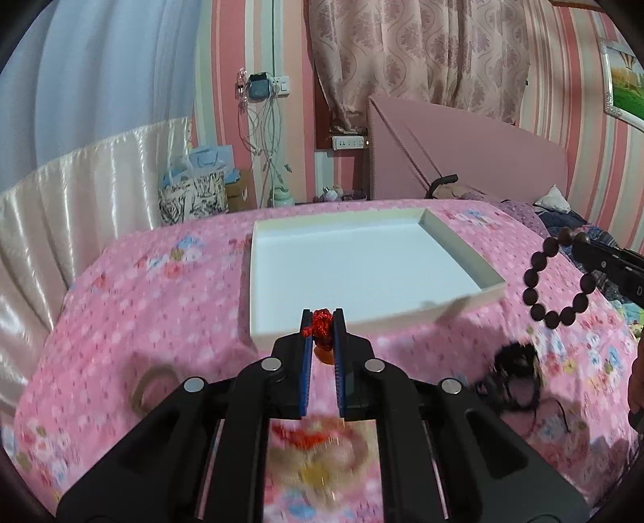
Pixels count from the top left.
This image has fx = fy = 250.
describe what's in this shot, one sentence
A black gripper holds a small red item in front of a shallow white tray on a pink floral cloth, with a second gripper at the right holding a loop of dark beads.

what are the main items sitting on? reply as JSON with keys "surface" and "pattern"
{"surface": "cloth", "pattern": "floral"}

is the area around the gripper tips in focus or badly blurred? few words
Mostly in focus

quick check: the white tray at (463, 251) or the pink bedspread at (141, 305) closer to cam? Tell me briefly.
It's the pink bedspread.

